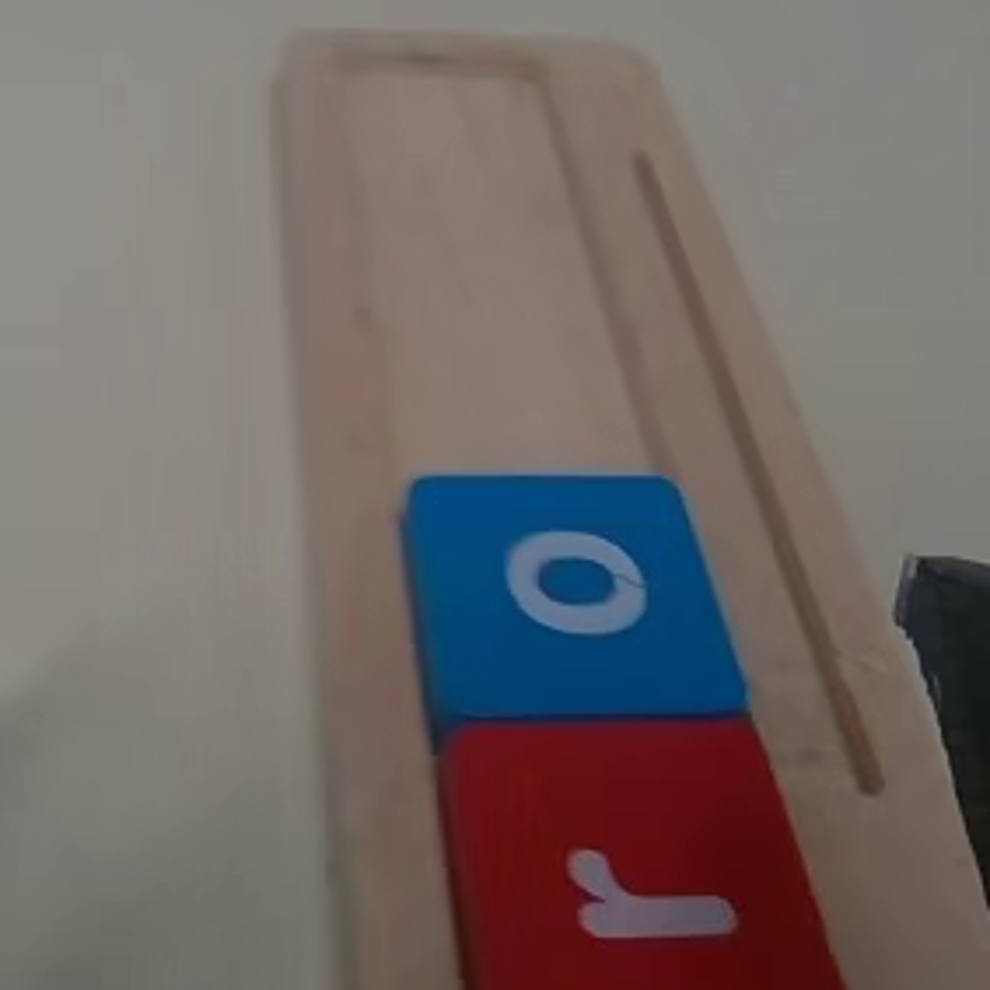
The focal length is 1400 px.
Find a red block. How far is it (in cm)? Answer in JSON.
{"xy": [641, 928], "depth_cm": 11.8}
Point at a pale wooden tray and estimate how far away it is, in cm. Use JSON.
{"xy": [515, 285], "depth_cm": 19.1}
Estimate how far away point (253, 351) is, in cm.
17.9
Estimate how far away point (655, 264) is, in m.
0.196
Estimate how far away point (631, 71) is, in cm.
23.0
